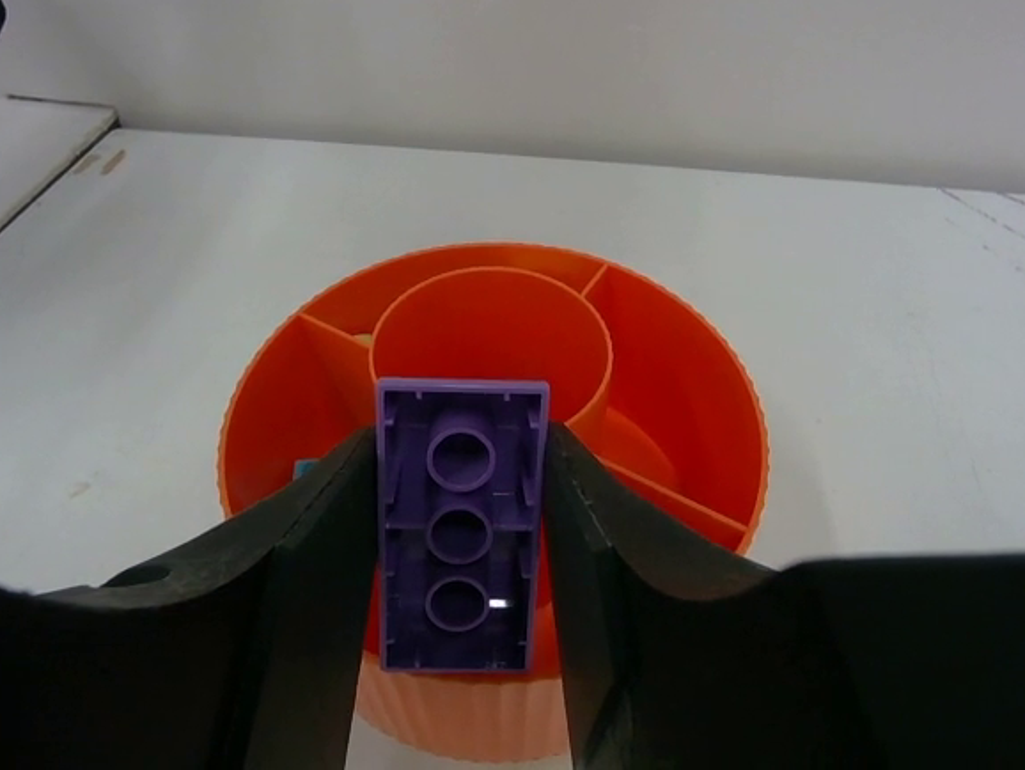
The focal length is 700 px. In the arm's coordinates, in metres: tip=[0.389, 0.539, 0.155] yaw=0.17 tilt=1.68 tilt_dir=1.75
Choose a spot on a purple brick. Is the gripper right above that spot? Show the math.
Purple brick: pixel (460, 531)
Where the gripper would land: (463, 439)
Gap right in the picture ≈ 0.001 m
Gap up in the picture ≈ -0.020 m
Picture right, in the arm's axes = (cos(yaw), sin(yaw)) = (cos(0.17), sin(0.17)) = (0.986, 0.169)
Picture up, in the arm's axes = (-sin(yaw), cos(yaw)) = (-0.169, 0.986)
Move = gap right · picture right + gap up · picture up = 0.001 · (0.986, 0.169) + (-0.020) · (-0.169, 0.986) = (0.004, -0.020) m
New position = tip + move = (0.389, 0.539) + (0.004, -0.020) = (0.393, 0.519) m
Length of the move = √(0.004² + (-0.020)²) = 0.02040 m
Lined up (within 0.02 m)? 0.02040 ≥ 0.02, so no
